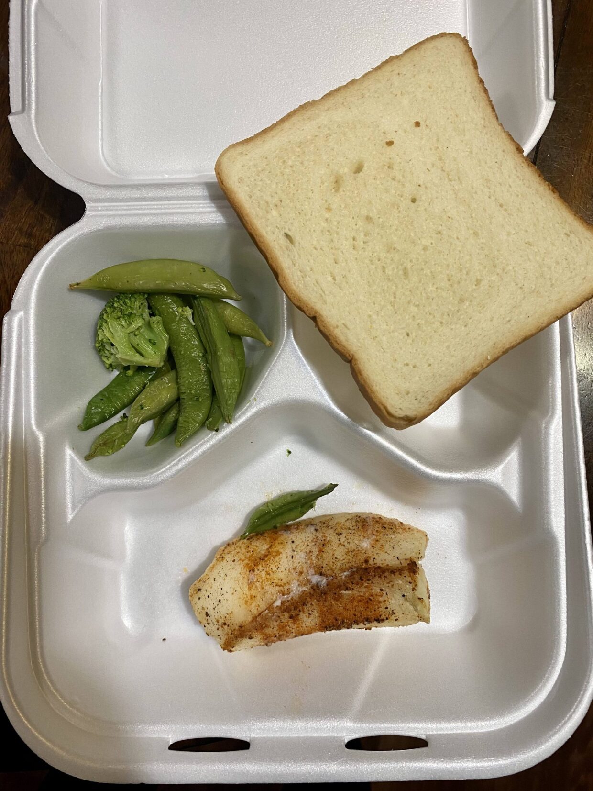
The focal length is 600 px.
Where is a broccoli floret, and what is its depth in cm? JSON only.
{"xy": [130, 333], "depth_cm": 24.8}
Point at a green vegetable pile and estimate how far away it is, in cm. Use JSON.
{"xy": [167, 352], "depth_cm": 25.6}
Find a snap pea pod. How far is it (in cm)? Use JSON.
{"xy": [159, 278], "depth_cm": 24.3}
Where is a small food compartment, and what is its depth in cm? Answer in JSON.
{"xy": [79, 330], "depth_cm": 25.6}
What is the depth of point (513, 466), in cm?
24.5
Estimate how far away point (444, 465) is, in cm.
24.7
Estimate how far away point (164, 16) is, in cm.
27.3
